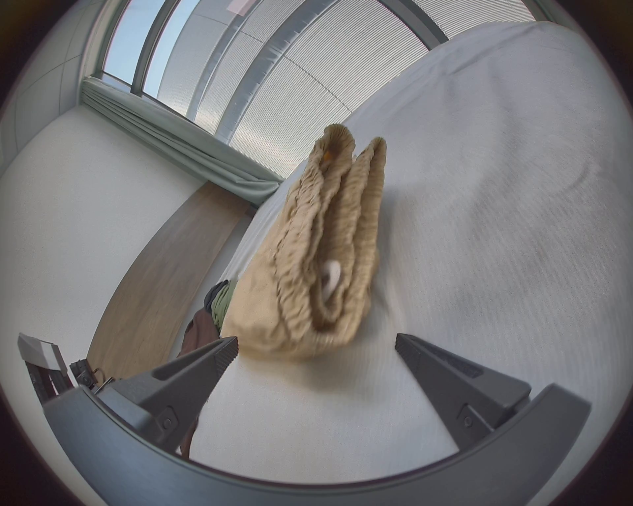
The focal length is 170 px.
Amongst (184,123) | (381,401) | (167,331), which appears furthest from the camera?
(184,123)

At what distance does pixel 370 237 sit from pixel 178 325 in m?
0.981

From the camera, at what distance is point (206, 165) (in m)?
0.968

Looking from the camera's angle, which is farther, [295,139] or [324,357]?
[295,139]

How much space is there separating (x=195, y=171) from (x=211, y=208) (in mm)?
311

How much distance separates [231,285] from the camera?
1.377ft

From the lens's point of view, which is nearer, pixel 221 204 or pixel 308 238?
pixel 308 238

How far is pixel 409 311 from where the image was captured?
76 millimetres

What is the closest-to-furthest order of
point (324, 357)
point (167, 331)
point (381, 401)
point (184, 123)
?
point (381, 401)
point (324, 357)
point (167, 331)
point (184, 123)

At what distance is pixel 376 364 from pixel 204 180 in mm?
1480

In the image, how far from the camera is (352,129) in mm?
420

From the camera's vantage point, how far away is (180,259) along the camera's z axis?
80.2 centimetres

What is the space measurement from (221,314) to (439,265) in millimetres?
399

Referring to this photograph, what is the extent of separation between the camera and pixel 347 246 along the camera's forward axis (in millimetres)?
88

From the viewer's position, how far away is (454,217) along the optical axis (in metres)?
0.078

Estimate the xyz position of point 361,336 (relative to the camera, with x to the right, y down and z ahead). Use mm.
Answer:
(26, 48, 91)

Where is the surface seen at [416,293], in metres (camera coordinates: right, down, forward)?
(0.051, 0.020, 0.078)

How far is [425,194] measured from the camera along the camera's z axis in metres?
0.103

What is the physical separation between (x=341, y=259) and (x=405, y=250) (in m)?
0.042

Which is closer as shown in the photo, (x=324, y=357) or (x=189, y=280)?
(x=324, y=357)

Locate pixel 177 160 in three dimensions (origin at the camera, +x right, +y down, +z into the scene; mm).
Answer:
(-980, -661, 912)

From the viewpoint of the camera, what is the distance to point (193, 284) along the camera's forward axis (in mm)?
799

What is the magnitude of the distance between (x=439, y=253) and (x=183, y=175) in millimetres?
1533
